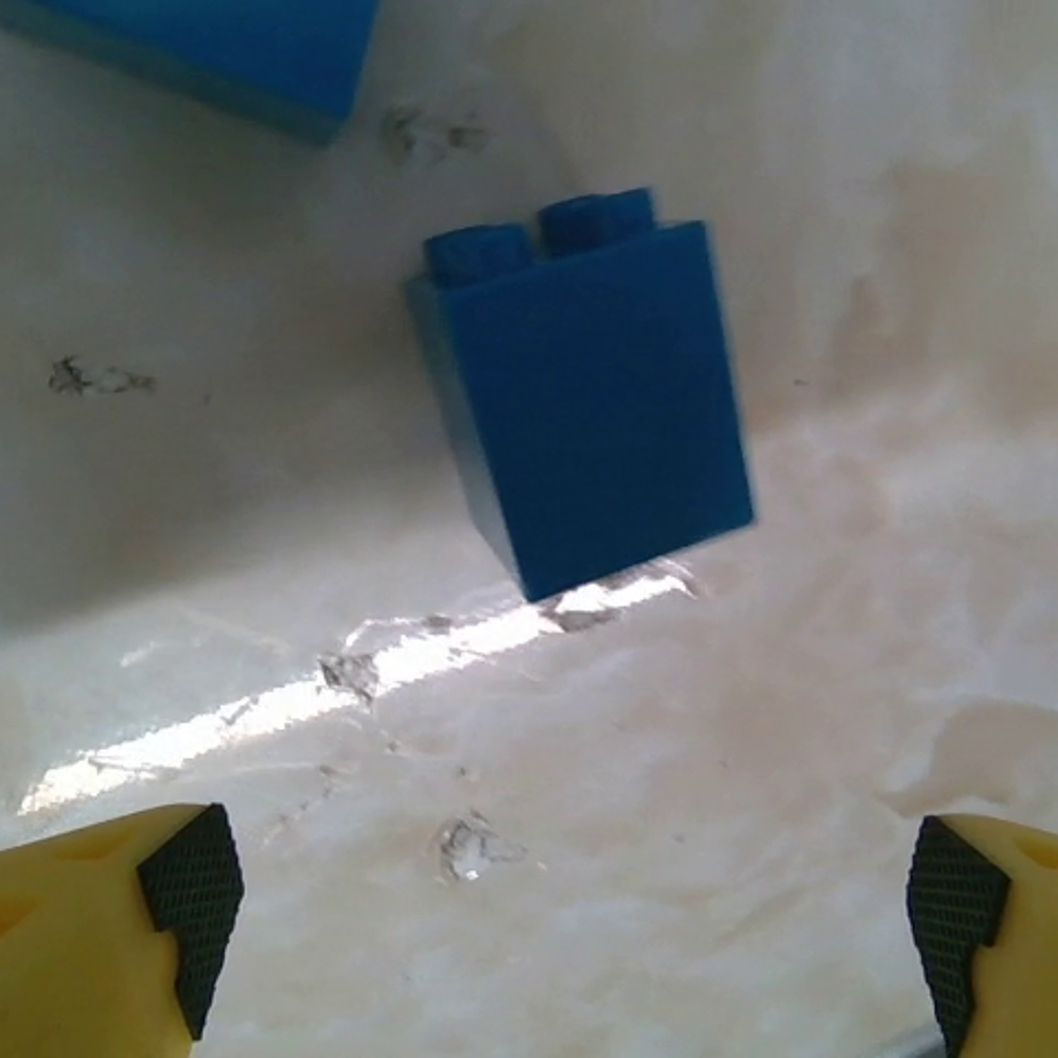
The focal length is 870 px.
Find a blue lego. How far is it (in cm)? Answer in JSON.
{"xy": [578, 353], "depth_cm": 9.7}
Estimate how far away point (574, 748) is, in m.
0.15
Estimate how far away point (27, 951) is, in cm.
6.2
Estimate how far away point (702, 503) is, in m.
0.11
